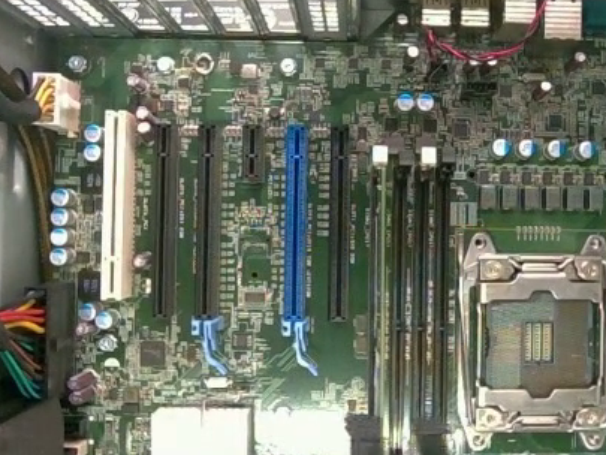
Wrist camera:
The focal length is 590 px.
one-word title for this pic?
Motherboard
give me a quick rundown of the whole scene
It's a top-down view of a green circuit board inside a computer case. Long white, black and blue slots run through the left and middle, with a square metal-framed socket on the right. Bundles of colored wires come in at the left edge, and a red wire loops across the top right.
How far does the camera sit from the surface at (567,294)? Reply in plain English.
The camera sees the surface at (567,294) at a depth of 0.265m.
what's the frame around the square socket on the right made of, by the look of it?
It looks like shiny silver metal.
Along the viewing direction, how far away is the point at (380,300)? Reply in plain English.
The camera depth at the point at (380,300) is 0.279m.
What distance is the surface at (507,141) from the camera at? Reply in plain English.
In camera coordinates, the surface at (507,141) has a depth of 0.267m.
